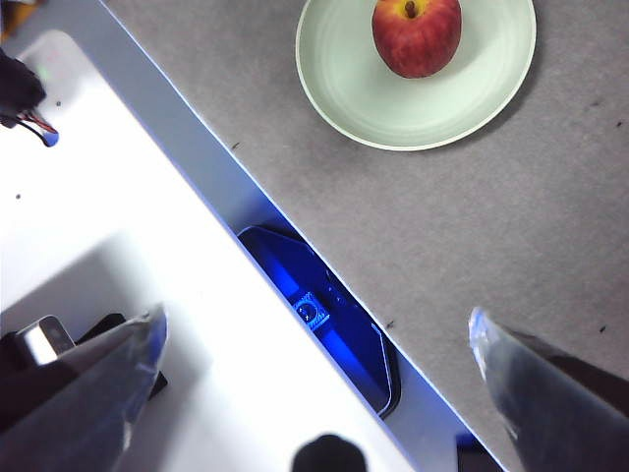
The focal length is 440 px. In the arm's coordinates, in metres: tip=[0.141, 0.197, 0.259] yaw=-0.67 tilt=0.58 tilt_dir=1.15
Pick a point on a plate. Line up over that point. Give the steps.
Plate: at (393, 108)
Going straight down, the gripper lands at: (366, 319)
Gap right in the picture ~ 0.027 m
Gap up in the picture ~ 0.187 m
Picture right, in the arm's axes = (cos(yaw), sin(yaw)) = (cos(-0.67), sin(-0.67)) = (0.784, -0.621)
Picture up, in the arm's axes = (-sin(yaw), cos(yaw)) = (0.621, 0.784)
Move = gap right * picture right + gap up * picture up = 0.027 * (0.784, -0.621) + 0.187 * (0.621, 0.784) = (0.137, 0.130) m
Target = tip + move = (0.141, 0.197) + (0.137, 0.130) = (0.278, 0.327) m
Distance to move = sqrt(0.137**2 + 0.130**2) = 0.189 m
Already lined up (within 0.02 m)? 0.189 >= 0.02, so no
